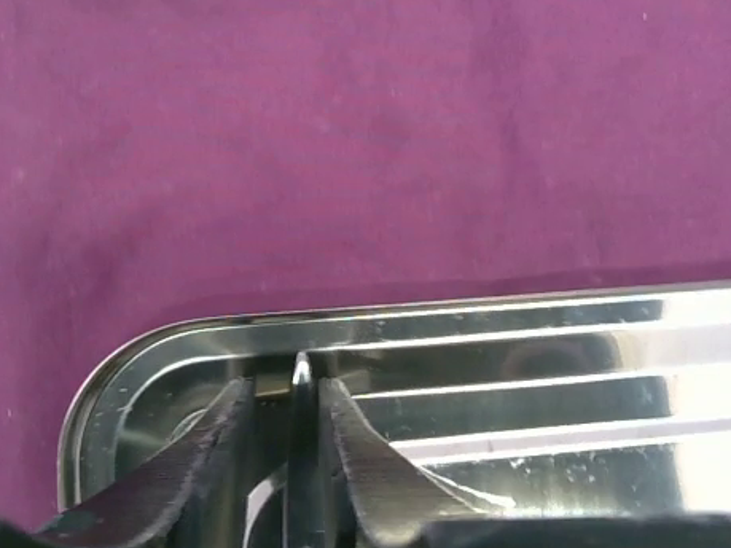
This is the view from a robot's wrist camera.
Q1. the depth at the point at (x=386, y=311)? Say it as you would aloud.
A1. fourteen centimetres

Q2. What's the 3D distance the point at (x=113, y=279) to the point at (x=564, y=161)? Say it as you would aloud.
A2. eleven centimetres

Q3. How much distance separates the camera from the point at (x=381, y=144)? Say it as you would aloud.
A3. fifteen centimetres

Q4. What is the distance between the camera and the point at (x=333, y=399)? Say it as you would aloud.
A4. twelve centimetres

